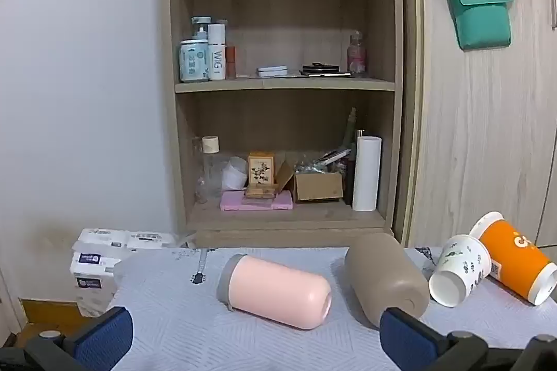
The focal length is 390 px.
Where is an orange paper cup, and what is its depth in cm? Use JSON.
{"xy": [516, 260], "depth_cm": 41.3}
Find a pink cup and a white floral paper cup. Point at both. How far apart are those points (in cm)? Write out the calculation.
Pink cup: pixel (273, 291), depth ≈ 39.2 cm
White floral paper cup: pixel (460, 268), depth ≈ 40.2 cm
Offset in the image plane ≈ 22.1 cm
Depth offset = 40.2 - 39.2 = 1.0 cm
Distance = √(offset in the image plane² + depth offset²) = √(22.1² + 1.0²) = 22.1 cm
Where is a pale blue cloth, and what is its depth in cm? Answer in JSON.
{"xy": [247, 367], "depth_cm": 34.8}
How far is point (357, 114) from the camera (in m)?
0.991
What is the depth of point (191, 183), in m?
0.905
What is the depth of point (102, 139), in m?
1.128
